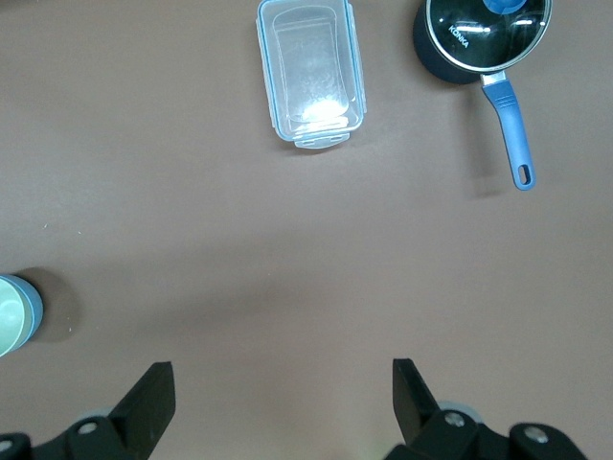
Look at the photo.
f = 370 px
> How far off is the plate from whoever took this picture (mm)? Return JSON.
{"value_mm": null}
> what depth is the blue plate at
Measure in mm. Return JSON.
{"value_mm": null}
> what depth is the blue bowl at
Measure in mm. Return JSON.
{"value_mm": 623}
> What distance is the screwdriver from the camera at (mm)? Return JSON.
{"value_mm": null}
